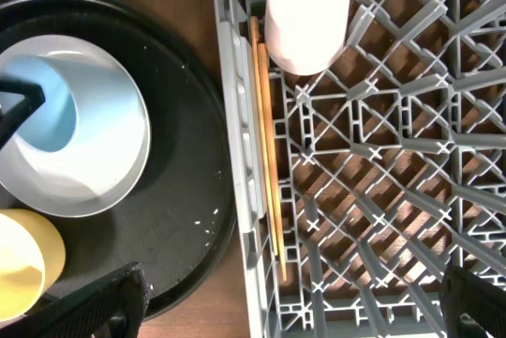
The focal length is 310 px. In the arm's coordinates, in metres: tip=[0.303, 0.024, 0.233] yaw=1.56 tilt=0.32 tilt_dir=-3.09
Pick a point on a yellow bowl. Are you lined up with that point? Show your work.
Yellow bowl: at (34, 276)
Spot straight below the gripper: (294, 177)
Offset right in the image ≈ -0.306 m
Offset up in the image ≈ -0.121 m
Image right, in the arm's axes = (cos(yaw), sin(yaw)) = (cos(1.56), sin(1.56)) = (0.011, 1.000)
Image up, in the arm's axes = (-sin(yaw), cos(yaw)) = (-1.000, 0.011)
Move = offset right × image right + offset up × image up = -0.306 × (0.011, 1.000) + (-0.121) × (-1.000, 0.011) = (0.118, -0.307) m
Target = tip + move = (0.303, 0.024) + (0.118, -0.307) = (0.421, -0.283) m
Length of the move = √(0.118² + (-0.307)²) = 0.329 m
Lined up (within 0.02 m)? 0.329 ≥ 0.02, so no
